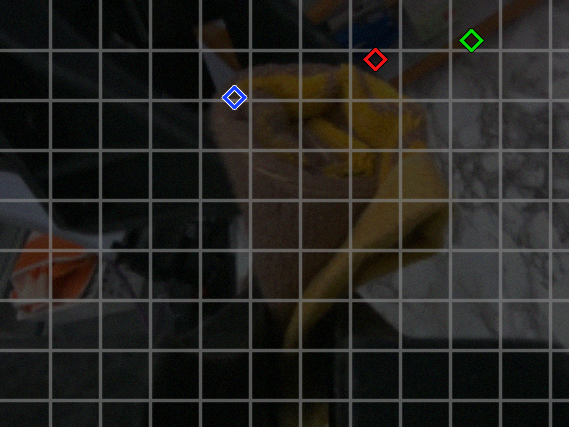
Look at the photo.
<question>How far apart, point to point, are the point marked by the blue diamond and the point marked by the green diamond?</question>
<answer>43.5 cm</answer>
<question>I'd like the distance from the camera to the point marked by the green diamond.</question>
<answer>42.3 cm</answer>
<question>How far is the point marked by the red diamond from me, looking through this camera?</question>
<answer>53.6 cm</answer>
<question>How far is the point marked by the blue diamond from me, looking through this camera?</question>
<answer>9.4 cm</answer>
